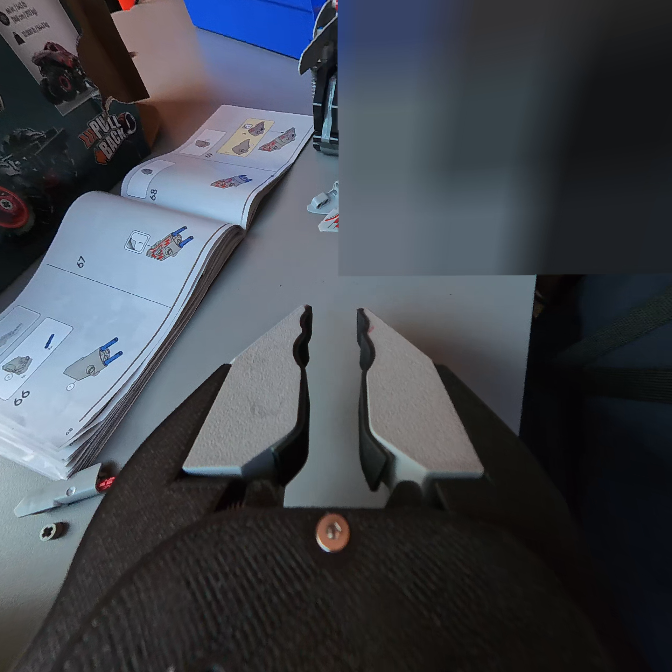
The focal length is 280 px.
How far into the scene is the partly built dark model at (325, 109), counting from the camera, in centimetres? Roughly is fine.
25 cm.
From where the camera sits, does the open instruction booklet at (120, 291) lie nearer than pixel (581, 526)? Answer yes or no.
No.
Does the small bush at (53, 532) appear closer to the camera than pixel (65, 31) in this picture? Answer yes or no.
Yes.
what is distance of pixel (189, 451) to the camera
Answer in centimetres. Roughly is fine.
7 cm.
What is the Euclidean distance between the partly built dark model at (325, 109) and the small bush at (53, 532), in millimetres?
339 mm.
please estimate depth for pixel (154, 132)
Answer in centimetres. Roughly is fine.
30 cm.
